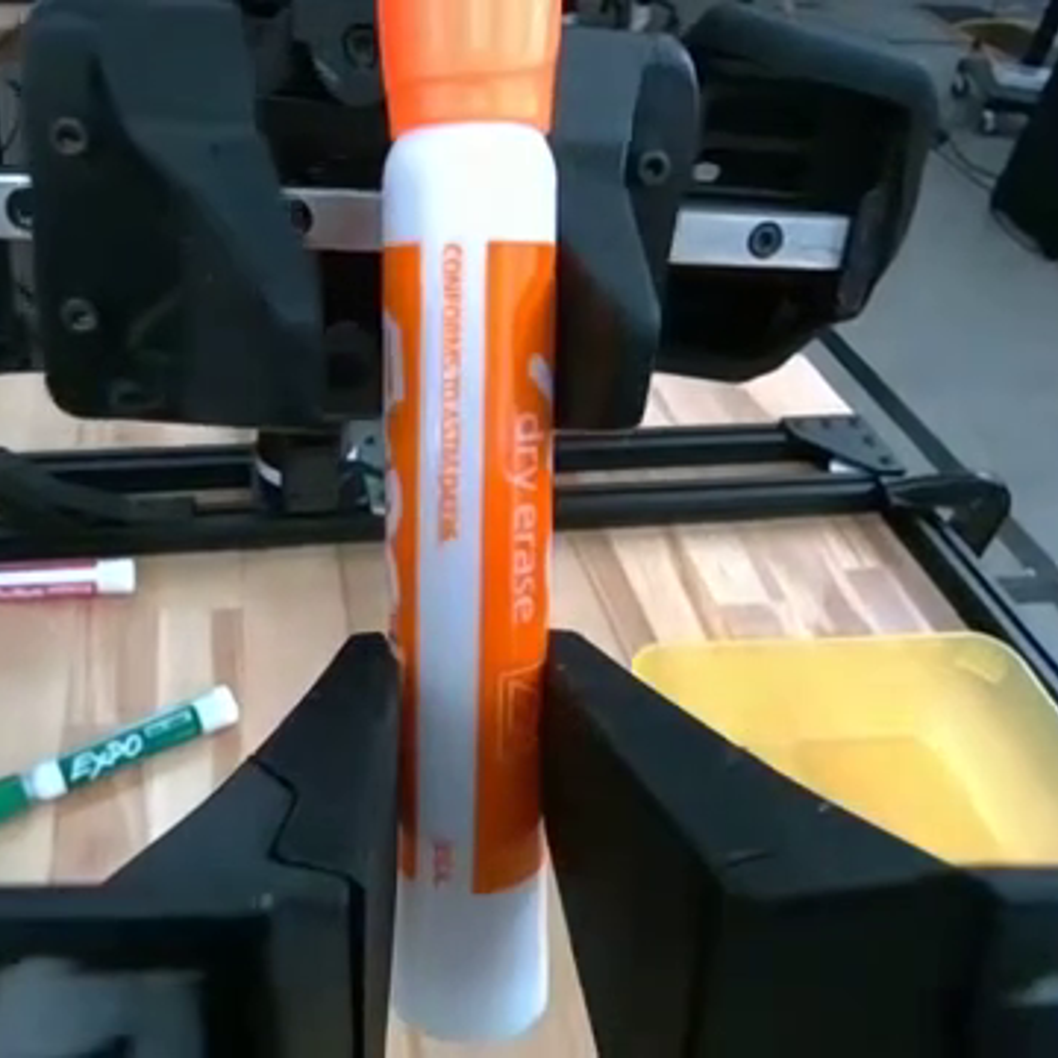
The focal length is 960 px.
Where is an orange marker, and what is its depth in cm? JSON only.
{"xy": [465, 442], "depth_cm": 9.4}
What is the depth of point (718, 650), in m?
0.427
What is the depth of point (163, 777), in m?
0.434
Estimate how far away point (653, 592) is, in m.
0.545
